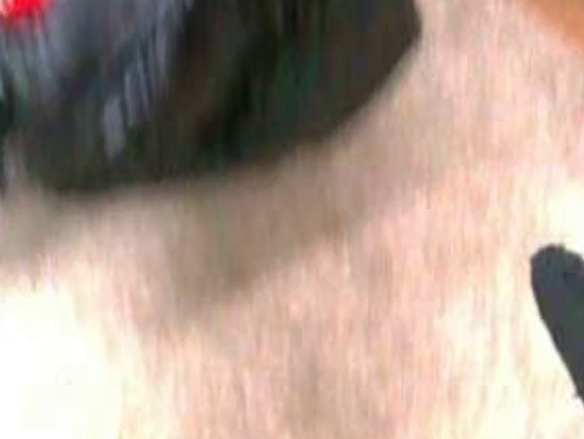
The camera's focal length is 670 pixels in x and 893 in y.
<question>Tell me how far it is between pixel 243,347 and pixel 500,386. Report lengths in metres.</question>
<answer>roughly 0.138 metres</answer>
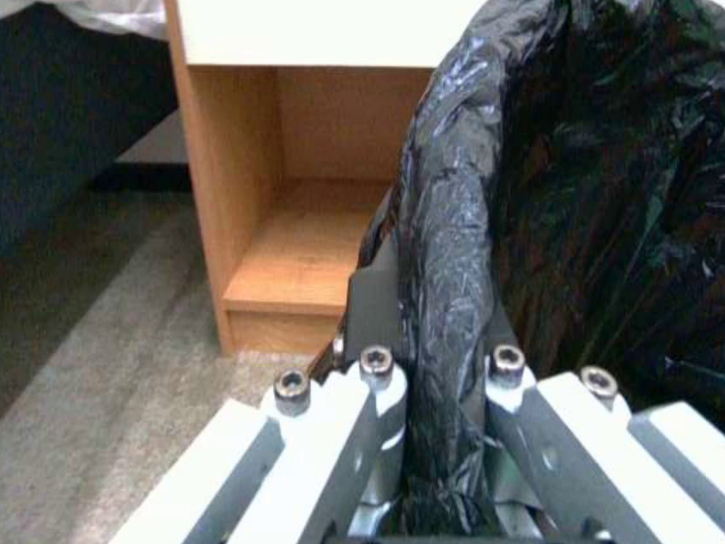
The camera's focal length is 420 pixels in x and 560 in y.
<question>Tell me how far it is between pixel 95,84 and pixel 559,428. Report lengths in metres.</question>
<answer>roughly 0.517 metres</answer>
